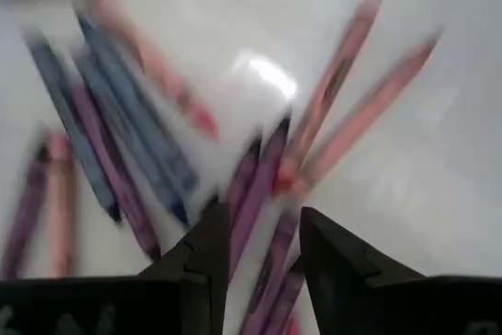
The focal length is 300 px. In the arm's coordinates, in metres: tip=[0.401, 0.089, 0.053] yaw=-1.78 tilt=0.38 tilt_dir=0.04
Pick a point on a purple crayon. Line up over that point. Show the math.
Purple crayon: pixel (260, 187)
Going straight down, the gripper lands at: (265, 211)
Gap right in the image ~ -0.002 m
Gap up in the image ~ 0.010 m
Image right, in the arm's axes = (cos(yaw), sin(yaw)) = (cos(-1.78), sin(-1.78)) = (-0.208, -0.978)
Image up, in the arm's axes = (-sin(yaw), cos(yaw)) = (0.978, -0.208)
Move = gap right * image right + gap up * image up = -0.002 * (-0.208, -0.978) + 0.010 * (0.978, -0.208) = (0.010, 0.000) m
New position = tip + move = (0.401, 0.089) + (0.010, 0.000) = (0.411, 0.089) m
Length of the move = sqrt(0.010**2 + 0.000**2) = 0.010 m
Lined up already (within 0.02 m)? 0.010 < 0.02, so yes
